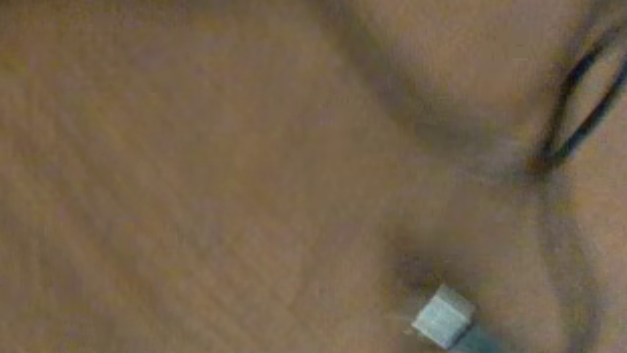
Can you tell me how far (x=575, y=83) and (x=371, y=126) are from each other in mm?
59

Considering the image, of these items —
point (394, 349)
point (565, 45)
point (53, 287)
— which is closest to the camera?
point (53, 287)

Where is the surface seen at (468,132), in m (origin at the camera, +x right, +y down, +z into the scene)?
(0.040, -0.012, 0.183)

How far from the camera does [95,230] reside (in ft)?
0.499

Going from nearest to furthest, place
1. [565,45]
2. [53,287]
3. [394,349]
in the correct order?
[53,287] → [394,349] → [565,45]

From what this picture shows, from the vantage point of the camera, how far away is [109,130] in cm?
15.5

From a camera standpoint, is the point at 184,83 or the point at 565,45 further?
the point at 565,45

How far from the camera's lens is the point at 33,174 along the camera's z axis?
149 millimetres

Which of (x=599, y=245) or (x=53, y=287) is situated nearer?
(x=53, y=287)

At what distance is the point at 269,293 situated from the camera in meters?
0.164

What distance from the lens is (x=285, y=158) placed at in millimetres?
168

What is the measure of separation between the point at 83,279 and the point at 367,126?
0.082 m

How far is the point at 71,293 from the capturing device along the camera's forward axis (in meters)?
0.149

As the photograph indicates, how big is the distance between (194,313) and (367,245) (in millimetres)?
48

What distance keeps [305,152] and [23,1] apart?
3.12 inches

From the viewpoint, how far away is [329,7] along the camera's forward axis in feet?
0.573

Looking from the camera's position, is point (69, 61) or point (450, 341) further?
point (450, 341)

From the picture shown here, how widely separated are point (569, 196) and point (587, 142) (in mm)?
16

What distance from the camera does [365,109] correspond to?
0.575 feet

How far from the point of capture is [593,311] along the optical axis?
0.623ft

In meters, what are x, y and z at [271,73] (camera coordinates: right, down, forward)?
(-0.011, -0.026, 0.168)

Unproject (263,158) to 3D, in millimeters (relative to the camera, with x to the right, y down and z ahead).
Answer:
(-13, -5, 166)

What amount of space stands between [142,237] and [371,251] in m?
0.059
